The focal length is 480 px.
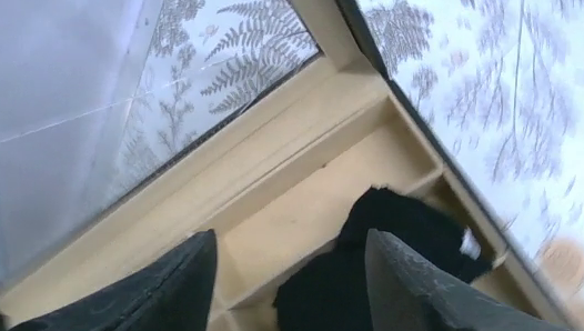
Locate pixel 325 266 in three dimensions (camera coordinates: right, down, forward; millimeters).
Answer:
(20, 61, 288)

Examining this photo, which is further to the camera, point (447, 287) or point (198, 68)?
point (198, 68)

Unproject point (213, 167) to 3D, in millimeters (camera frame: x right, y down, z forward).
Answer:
(-54, 1, 328)

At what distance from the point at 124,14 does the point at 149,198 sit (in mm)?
133

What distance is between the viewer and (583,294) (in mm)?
281

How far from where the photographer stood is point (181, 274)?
0.108m

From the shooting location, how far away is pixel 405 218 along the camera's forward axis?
26.3 centimetres

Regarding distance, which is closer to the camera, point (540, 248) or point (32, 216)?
point (540, 248)

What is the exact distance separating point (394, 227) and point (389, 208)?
0.036ft

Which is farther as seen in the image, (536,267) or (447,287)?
(536,267)

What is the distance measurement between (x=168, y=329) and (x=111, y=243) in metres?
0.268

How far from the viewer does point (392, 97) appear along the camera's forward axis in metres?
0.296

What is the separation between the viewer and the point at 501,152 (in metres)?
0.313

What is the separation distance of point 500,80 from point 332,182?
13.3 centimetres

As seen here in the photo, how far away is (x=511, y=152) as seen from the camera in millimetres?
311

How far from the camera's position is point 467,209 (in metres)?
0.275

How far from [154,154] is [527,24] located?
28.6 cm

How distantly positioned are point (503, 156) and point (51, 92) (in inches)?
10.82

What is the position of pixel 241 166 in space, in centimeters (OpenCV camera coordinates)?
(-3.4, 0.1, 32.0)

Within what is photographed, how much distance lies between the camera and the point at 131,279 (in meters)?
0.100

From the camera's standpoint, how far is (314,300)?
0.287m

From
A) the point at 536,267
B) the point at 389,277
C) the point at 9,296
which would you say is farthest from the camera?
the point at 9,296

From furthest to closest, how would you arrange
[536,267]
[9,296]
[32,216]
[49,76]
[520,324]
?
1. [9,296]
2. [32,216]
3. [536,267]
4. [49,76]
5. [520,324]
